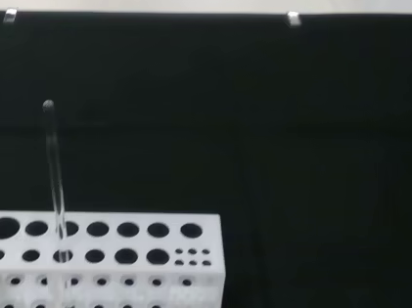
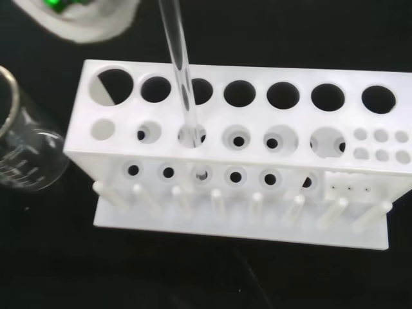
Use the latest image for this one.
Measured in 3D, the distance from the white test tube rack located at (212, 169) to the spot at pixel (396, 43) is 20.8 cm.
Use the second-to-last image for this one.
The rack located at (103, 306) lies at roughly 58.9 cm from the camera.
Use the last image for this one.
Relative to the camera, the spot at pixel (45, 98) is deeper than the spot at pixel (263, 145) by 12.7 cm.
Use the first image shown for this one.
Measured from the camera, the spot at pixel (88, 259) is 55.1 cm away.
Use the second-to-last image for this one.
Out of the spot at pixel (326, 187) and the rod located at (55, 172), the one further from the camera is the spot at pixel (326, 187).
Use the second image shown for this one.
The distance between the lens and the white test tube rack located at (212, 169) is 32.8 cm.
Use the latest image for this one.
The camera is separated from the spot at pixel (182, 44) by 19.3 cm.
